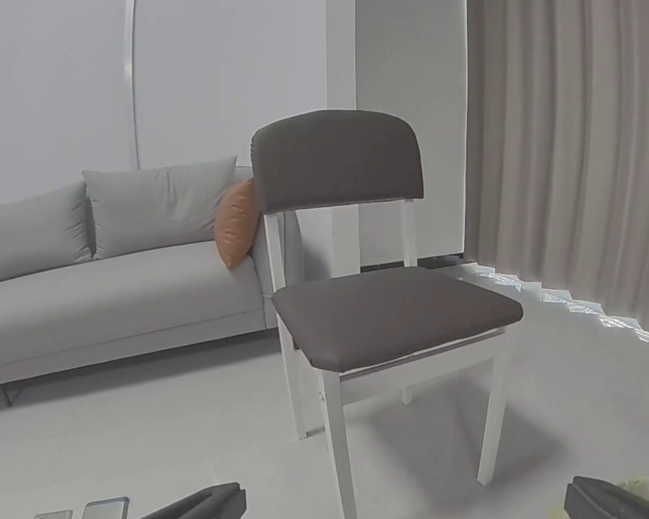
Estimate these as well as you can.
> Measured from the camera, is the point at (497, 260) farther than the point at (195, 377)?
A. No
B. Yes
B
> The point at (414, 78) and the point at (244, 48): which of them is farther from the lens?
A. the point at (244, 48)
B. the point at (414, 78)
B
> Compute the depth of the point at (184, 385) in camera coordinates.
A. 5.66 m
B. 12.27 m
C. 1.21 m
D. 2.62 m
C
> If you stretched a string from the point at (244, 48) straight to the point at (497, 260), how long would it be?
A. 0.49 m
B. 0.97 m
C. 0.24 m
D. 1.94 m
D
> Give the depth of the point at (460, 223) relative to the camera.
A. 2.40 m
B. 1.49 m
C. 0.92 m
A
> From where this photo was taken, how far away is the point at (626, 51)?
A. 2.69 m
B. 4.11 m
C. 1.75 m
D. 1.14 m
D
> Kindly provide the distance between the point at (626, 51) and the point at (460, 223).
A. 1.51 m
B. 4.16 m
C. 6.90 m
D. 2.51 m
A
